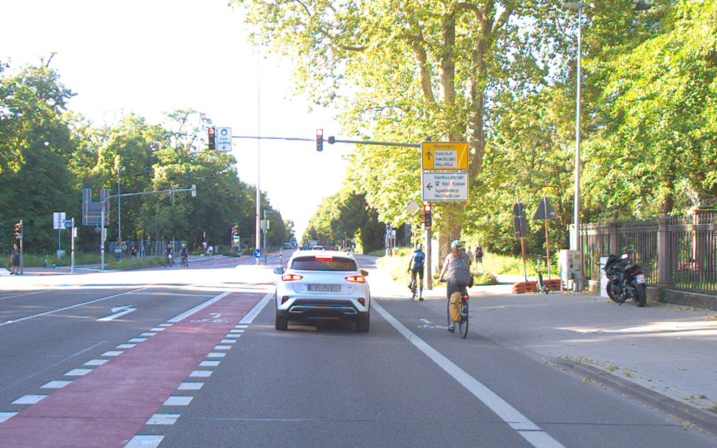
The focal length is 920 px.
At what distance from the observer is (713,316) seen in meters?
18.1

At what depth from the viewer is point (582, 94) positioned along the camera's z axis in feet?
119

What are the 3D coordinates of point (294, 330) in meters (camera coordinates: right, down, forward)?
(-1.21, 1.92, 17.24)

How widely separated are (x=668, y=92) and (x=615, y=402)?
11829 millimetres

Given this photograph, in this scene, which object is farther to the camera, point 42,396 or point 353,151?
point 353,151

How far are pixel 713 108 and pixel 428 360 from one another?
28.3 feet

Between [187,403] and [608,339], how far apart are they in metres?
9.02

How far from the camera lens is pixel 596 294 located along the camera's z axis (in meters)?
26.0

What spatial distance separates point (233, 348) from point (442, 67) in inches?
1065

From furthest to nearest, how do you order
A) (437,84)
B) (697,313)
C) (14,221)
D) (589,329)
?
(14,221)
(437,84)
(697,313)
(589,329)

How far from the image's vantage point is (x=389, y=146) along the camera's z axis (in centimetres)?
3739

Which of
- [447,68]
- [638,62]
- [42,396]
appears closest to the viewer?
[42,396]

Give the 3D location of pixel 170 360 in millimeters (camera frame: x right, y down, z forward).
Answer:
(-2531, 1761, 12258)

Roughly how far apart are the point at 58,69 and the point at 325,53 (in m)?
46.3

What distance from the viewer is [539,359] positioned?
1362 centimetres

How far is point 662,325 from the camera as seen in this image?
1738cm

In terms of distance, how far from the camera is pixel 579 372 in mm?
12111

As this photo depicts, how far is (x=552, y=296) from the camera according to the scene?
2632cm

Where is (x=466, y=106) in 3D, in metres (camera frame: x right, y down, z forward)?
(4.37, -4.55, 37.54)

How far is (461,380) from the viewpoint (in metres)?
10.9

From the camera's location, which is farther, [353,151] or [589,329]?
[353,151]

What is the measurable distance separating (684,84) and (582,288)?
11450 mm

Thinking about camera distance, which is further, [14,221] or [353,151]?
[14,221]
